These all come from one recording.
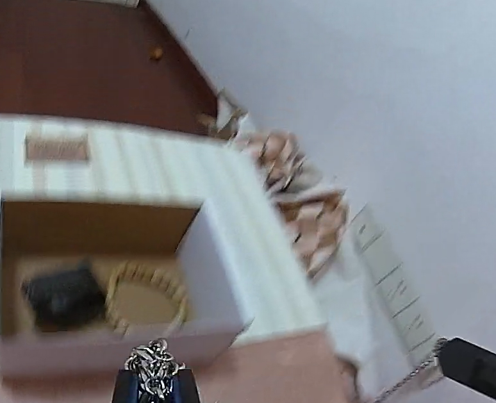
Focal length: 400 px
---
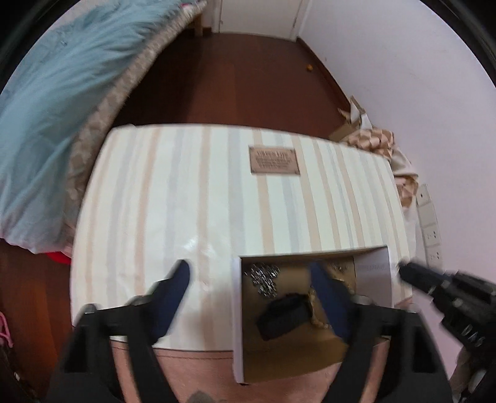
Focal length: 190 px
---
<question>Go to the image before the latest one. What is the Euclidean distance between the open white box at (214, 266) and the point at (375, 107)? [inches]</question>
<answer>Just about 30.3 inches.</answer>
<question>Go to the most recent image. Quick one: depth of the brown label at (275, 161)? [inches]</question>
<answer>10.8 inches from the camera.</answer>
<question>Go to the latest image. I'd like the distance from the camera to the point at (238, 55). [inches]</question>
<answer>Maybe 45.1 inches.</answer>
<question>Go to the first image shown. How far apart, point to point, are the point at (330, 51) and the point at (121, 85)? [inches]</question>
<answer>roughly 32.2 inches</answer>
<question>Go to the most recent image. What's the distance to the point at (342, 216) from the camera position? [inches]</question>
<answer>10.3 inches from the camera.</answer>
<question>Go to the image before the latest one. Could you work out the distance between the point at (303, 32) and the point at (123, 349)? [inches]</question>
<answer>It's about 44.4 inches.</answer>
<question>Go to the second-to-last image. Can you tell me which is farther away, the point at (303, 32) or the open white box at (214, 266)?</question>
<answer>Looks like the point at (303, 32).</answer>
